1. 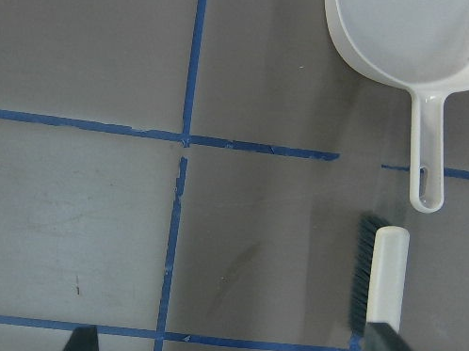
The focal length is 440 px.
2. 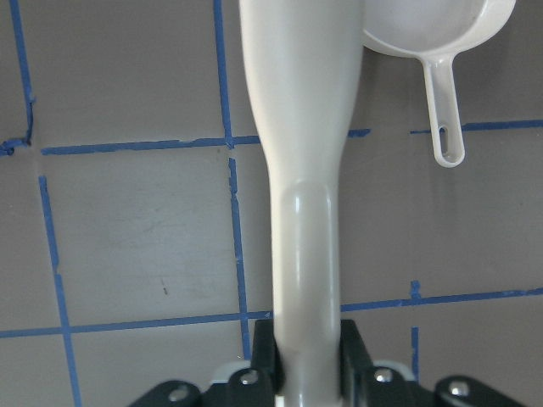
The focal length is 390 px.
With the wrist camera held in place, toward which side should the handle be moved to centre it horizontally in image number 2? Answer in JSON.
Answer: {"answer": "left"}
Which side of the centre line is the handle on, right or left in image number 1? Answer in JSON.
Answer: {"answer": "right"}
